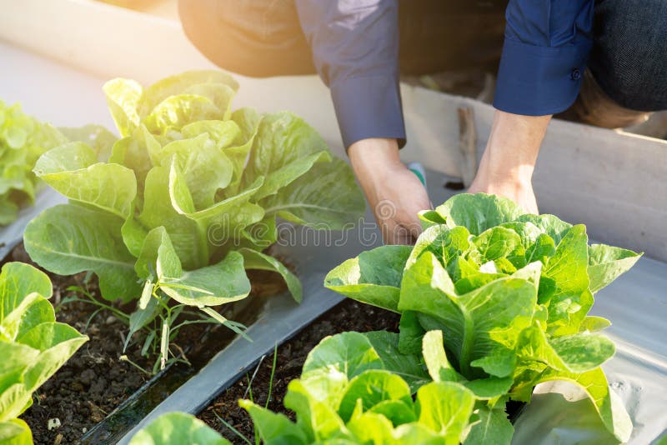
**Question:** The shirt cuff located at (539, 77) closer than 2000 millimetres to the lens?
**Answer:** Yep.

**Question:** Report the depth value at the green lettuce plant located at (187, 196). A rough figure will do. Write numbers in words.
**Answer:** One thousand eighty-three millimetres.

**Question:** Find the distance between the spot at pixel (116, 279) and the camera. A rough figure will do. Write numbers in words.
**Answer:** One thousand one hundred forty-one millimetres.

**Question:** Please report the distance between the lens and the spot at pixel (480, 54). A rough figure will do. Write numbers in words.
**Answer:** One thousand five hundred forty-nine millimetres.

